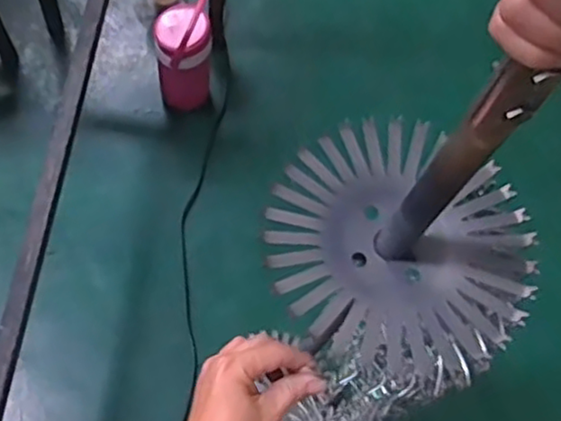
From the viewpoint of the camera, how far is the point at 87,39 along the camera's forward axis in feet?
3.584

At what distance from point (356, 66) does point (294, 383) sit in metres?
1.153

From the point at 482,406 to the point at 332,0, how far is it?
0.911m

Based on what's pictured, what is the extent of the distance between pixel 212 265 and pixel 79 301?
0.262 m

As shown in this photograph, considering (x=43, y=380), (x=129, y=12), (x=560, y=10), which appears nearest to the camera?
(x=560, y=10)

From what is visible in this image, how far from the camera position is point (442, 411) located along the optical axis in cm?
132.3

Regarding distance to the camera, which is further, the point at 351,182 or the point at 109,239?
the point at 109,239

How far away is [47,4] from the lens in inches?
56.41

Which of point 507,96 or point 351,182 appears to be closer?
point 507,96

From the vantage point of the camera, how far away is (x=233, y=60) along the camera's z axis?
1.463 m

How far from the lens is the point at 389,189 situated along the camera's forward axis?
21.86 inches

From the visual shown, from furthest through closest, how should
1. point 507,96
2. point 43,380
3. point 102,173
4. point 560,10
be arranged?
point 102,173 > point 43,380 > point 507,96 > point 560,10

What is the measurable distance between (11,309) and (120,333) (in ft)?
1.194

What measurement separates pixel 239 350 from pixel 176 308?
0.791 meters

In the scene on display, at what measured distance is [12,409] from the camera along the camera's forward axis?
45.27 inches

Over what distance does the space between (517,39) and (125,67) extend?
126.0 centimetres

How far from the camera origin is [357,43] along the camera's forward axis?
1.548 m

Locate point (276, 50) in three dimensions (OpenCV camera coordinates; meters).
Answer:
(-0.010, -0.353, 1.498)

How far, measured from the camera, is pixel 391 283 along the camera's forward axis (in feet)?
1.714

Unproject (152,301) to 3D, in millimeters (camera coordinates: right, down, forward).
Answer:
(-242, 173, 1253)

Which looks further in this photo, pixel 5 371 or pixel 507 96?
pixel 5 371

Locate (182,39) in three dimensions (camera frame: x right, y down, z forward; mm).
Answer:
(-178, -310, 1208)

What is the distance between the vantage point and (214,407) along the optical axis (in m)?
0.459
